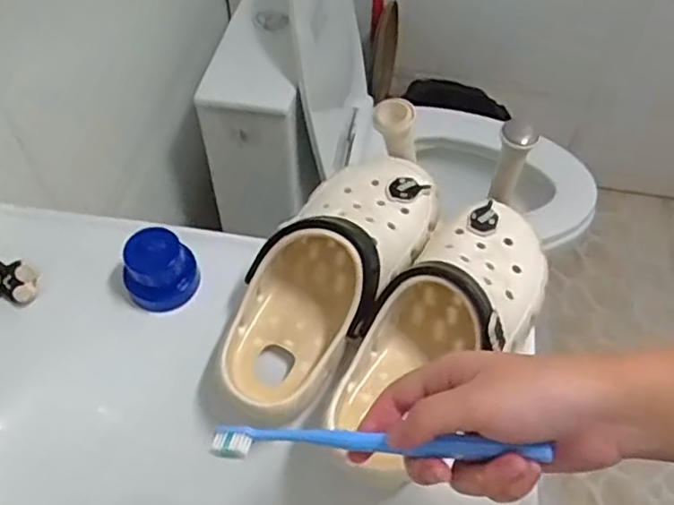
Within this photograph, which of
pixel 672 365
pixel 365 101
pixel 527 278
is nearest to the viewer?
pixel 672 365

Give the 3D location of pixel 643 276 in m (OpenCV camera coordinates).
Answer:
(0.756, 0.059, 1.607)

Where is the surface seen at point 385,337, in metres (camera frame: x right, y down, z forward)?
(0.038, 0.067, 0.513)

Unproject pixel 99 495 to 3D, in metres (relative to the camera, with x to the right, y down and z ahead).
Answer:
(-0.189, 0.194, 0.519)

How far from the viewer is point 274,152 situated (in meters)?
0.97

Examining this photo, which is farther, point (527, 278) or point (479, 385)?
point (527, 278)

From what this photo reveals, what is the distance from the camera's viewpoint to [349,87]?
4.226 ft

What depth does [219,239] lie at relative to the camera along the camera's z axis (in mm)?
574

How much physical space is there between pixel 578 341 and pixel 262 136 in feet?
3.14

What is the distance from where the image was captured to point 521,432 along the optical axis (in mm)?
293

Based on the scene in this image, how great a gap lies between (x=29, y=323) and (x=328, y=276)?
0.820ft

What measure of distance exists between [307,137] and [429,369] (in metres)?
0.69

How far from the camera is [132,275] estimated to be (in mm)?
522

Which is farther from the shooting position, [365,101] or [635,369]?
[365,101]

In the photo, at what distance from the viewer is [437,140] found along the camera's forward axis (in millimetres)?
1323

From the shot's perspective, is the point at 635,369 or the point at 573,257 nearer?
the point at 635,369

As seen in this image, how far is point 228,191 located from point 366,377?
604 millimetres

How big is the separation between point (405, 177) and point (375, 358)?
0.497 feet

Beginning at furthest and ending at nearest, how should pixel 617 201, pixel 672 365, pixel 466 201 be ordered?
pixel 617 201 → pixel 466 201 → pixel 672 365

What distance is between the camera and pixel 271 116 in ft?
3.08

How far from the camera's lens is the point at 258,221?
106.5cm

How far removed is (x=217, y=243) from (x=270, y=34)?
589 mm

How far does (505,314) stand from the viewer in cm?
48.1
